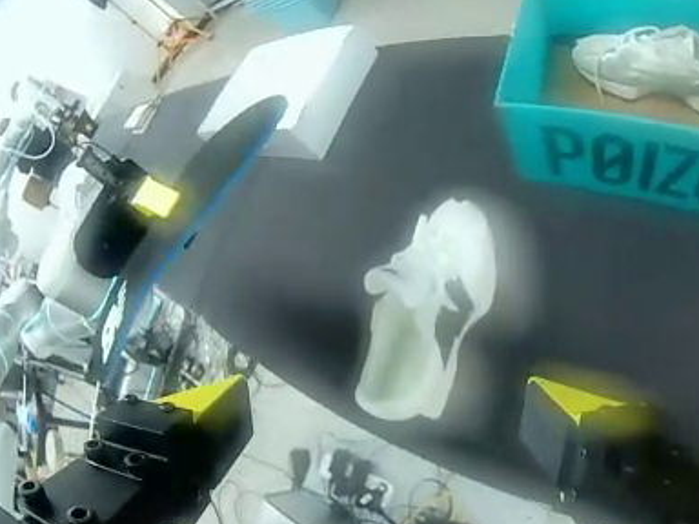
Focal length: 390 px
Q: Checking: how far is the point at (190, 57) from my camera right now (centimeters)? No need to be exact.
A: Approximately 405 cm.
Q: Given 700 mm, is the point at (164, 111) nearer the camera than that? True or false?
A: False
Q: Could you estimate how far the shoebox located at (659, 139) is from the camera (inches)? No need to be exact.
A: I'd say 11 in.
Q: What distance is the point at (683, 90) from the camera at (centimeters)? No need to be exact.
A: I'd say 34 cm.
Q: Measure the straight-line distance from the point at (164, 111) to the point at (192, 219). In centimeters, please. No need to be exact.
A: Close to 149 cm.
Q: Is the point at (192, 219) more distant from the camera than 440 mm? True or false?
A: False
